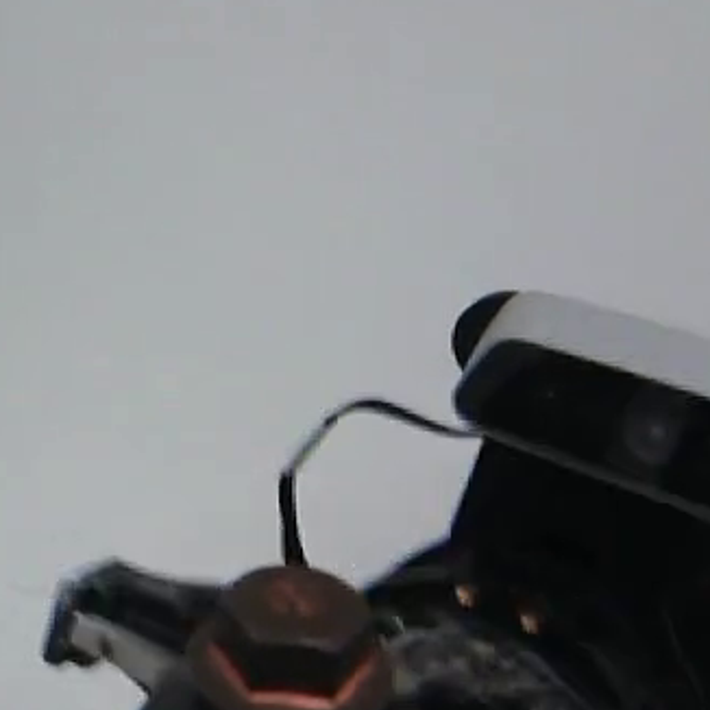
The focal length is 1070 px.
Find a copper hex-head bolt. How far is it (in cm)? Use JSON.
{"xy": [286, 656], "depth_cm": 10.1}
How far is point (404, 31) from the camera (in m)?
0.545
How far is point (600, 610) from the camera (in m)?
0.208
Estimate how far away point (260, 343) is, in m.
0.624
